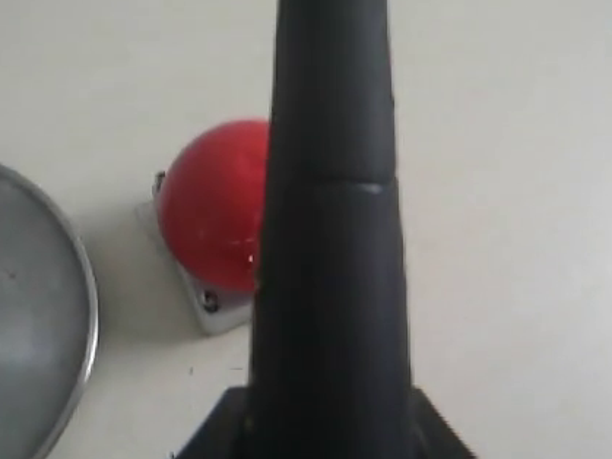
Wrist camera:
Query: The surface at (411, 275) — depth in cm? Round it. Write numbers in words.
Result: Thirty-nine centimetres
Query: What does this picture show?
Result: A dark bar-shaped part, probably of the gripper, reaches across the view in front of a red domed button on a pale surface, with part of a round grey metallic object at the left.
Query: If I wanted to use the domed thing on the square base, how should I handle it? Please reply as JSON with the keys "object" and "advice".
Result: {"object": "red dome on a grey base", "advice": "It looks like a push button, so press straight down on the middle of the dome with steady, gentle force, and hold the base still if it slides."}
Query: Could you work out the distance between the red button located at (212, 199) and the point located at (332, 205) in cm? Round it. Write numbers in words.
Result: Twenty-four centimetres
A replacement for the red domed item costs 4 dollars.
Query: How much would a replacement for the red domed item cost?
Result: 4 dollars
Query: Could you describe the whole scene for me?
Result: A pale, plain surface holds a shiny red dome on a grey base, partly hidden behind a long black part that runs down the view. At the left edge is part of a round, grey, metallic-looking object with a shiny rim. The right side of the surface is mostly empty.
